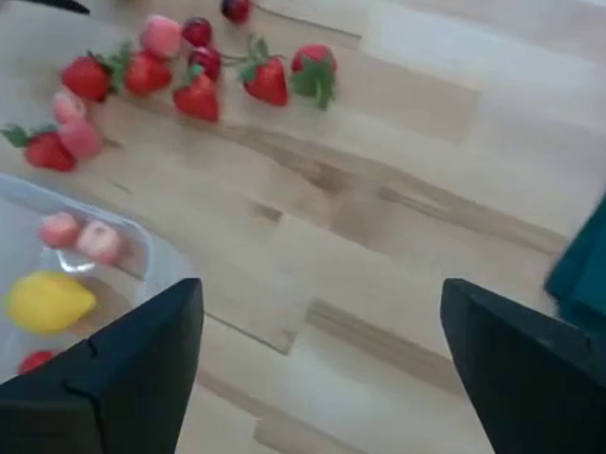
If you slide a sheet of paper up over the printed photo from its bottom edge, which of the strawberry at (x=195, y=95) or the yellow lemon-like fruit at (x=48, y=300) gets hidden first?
the yellow lemon-like fruit
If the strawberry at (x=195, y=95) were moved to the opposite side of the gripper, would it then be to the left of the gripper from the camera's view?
no
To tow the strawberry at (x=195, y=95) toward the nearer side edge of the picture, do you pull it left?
yes
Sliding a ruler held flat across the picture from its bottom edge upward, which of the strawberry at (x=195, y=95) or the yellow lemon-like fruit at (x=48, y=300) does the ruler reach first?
the yellow lemon-like fruit
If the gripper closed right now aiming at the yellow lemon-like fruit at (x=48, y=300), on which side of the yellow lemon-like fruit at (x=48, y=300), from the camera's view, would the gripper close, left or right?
right
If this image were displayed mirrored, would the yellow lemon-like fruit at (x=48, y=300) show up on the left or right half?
right
